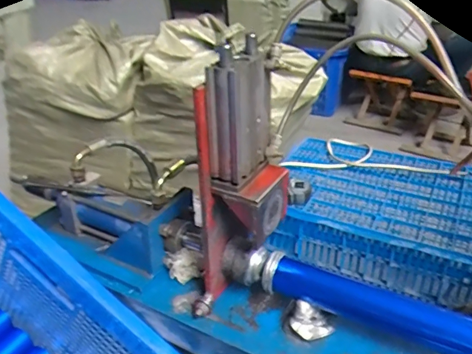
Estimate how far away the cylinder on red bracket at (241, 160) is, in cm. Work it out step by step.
Edges: (222, 44), (220, 295)
Actual size ≈ 32.2 cm
Apparent size = √((222 - 220)² + (295 - 44)²) = 251 px
Focal length ≈ 450 px
Depth = focal length · actual size / apparent size = 450 · 32.2 / 251 = 57.7 cm
